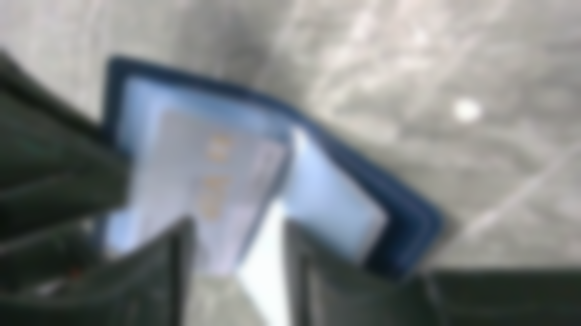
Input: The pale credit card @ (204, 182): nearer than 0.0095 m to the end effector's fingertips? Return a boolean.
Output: False
